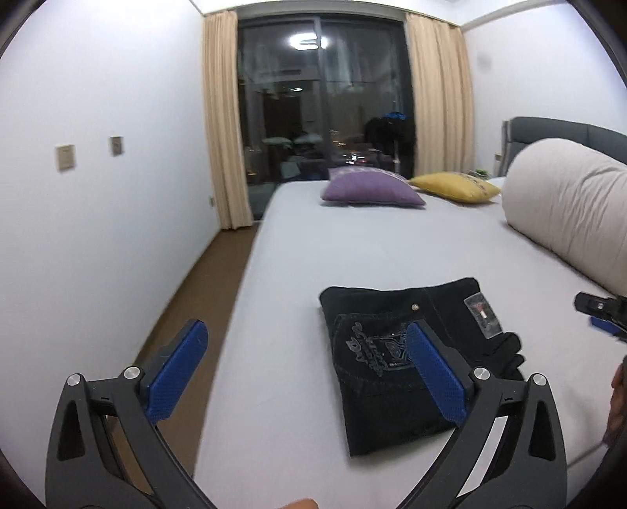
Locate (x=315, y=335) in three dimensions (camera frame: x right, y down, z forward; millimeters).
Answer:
(7, 110, 334)

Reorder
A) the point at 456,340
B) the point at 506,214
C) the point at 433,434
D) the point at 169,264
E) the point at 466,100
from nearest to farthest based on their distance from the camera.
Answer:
1. the point at 433,434
2. the point at 456,340
3. the point at 506,214
4. the point at 169,264
5. the point at 466,100

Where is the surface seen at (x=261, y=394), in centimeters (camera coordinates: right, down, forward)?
(-5.8, 16.1, 24.9)

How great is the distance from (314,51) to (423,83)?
1454 millimetres

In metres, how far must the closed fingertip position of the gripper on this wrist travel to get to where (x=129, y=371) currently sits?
0.095

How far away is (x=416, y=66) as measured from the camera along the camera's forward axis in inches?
80.17

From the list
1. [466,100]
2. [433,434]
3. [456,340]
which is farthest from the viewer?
[466,100]

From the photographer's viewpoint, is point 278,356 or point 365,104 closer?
point 278,356

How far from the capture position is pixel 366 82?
252.9 centimetres

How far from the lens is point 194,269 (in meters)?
1.955

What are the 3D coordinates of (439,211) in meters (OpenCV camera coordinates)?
(0.527, -0.191, 0.875)

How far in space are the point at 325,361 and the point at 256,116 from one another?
3.054 meters

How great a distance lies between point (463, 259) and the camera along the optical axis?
0.503m

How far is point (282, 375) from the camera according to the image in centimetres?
27.4

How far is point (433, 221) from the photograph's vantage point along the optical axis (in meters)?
0.759

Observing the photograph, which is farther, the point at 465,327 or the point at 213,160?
the point at 213,160

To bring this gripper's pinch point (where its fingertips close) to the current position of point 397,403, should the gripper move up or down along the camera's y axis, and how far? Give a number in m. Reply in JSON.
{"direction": "down", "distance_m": 0.111}

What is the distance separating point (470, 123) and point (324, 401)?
344.2 centimetres

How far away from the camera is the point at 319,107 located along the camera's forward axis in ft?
8.819

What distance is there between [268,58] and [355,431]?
349.7cm

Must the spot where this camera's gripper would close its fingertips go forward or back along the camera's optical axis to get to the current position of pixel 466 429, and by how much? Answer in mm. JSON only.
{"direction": "back", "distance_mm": 87}

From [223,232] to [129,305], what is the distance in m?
1.767

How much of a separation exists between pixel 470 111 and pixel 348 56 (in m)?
1.752

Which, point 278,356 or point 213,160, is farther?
point 213,160

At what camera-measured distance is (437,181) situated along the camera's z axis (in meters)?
1.094

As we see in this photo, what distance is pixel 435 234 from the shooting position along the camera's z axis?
25.63 inches

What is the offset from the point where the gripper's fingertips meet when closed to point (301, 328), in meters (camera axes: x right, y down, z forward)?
(-0.014, 0.069, 0.218)
